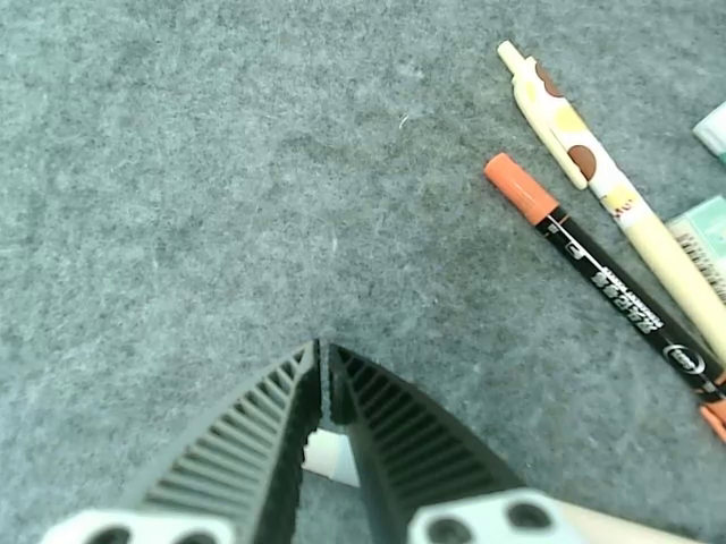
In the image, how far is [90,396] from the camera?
0.145 meters

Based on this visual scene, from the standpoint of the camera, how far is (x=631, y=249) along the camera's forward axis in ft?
0.565

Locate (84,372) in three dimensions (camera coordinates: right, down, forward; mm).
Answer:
(-79, 28, 146)

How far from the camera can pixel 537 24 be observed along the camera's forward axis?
0.635 ft

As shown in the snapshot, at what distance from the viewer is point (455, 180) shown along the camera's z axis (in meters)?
0.173

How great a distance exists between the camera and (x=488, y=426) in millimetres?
153

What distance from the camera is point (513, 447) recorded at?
152 mm

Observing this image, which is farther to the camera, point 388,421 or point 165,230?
point 165,230

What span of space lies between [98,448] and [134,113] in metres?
0.104

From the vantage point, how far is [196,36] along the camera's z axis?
17.8 cm

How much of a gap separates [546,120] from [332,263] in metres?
0.088

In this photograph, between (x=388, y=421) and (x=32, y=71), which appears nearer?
(x=388, y=421)

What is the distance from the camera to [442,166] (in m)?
0.174

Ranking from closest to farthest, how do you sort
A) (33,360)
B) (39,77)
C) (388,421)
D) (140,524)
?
(140,524) < (388,421) < (33,360) < (39,77)

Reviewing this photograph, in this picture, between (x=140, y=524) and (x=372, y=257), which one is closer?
(x=140, y=524)

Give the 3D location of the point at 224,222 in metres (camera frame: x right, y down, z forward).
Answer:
(-0.044, -0.016, 0.162)

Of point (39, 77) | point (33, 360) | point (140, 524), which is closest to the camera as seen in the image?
point (140, 524)

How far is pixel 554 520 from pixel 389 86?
5.84 inches

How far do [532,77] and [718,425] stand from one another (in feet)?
0.413

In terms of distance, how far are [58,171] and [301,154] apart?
0.076 meters

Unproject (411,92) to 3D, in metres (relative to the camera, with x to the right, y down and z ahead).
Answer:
(0.017, -0.063, 0.180)

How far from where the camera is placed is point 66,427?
0.142m

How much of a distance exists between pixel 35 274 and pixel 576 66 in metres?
0.196
